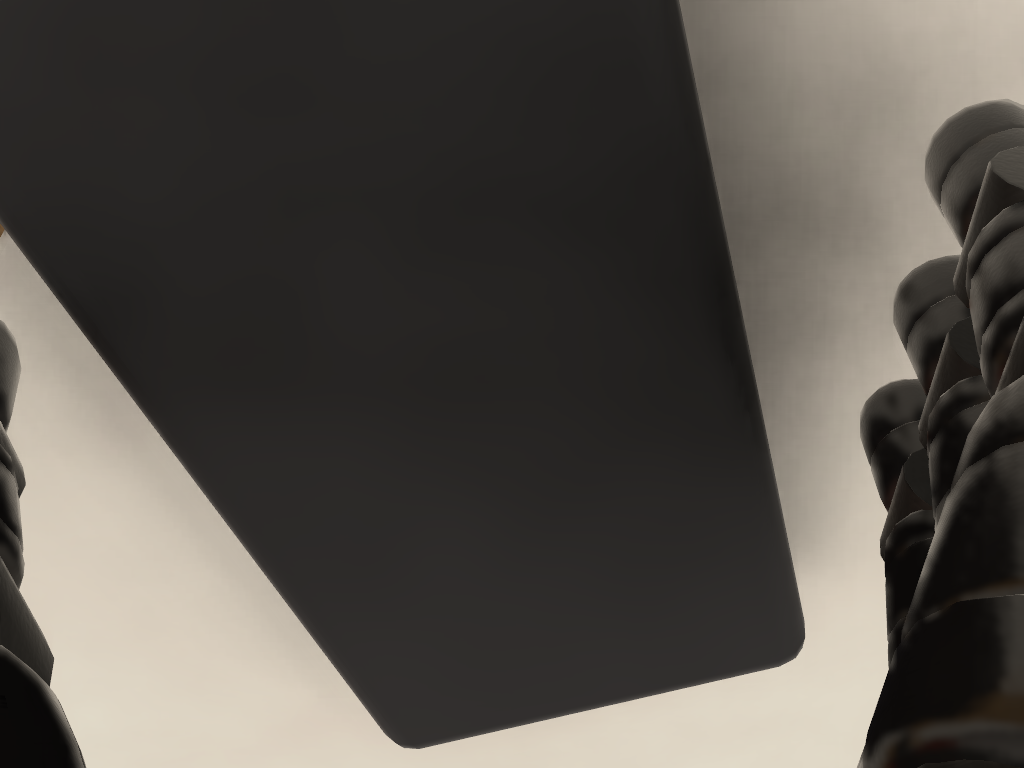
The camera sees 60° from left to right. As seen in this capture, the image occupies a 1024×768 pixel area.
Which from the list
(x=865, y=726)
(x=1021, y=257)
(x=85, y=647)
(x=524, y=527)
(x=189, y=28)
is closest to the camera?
(x=1021, y=257)

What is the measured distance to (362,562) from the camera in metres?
0.166

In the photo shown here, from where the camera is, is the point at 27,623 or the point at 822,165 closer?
the point at 27,623

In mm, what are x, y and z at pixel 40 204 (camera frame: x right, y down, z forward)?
(-64, -24, 121)

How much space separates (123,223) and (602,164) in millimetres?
67

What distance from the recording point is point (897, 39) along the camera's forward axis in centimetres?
14.0

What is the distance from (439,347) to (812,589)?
0.131 meters

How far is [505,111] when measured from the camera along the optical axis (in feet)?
0.380

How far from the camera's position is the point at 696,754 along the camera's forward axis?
26.2cm

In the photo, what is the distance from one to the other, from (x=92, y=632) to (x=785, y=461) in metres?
0.170

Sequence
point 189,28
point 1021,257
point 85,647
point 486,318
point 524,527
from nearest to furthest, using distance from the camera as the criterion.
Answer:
1. point 1021,257
2. point 189,28
3. point 486,318
4. point 524,527
5. point 85,647

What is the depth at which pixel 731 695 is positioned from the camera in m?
0.245

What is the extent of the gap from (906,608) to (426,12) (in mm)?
96

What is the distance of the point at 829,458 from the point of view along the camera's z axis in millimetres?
193

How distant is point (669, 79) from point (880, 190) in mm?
60

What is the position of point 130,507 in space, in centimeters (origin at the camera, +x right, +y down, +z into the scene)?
(-8.3, 2.7, 19.3)

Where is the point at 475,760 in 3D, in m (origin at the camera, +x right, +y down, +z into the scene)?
(-0.011, 0.110, 0.258)

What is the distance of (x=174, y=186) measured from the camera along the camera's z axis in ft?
0.393

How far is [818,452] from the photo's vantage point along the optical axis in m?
0.192

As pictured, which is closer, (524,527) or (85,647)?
(524,527)

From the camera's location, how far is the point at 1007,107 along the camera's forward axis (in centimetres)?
11.5

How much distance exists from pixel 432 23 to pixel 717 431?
8.0cm

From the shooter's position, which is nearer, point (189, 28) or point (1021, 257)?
point (1021, 257)
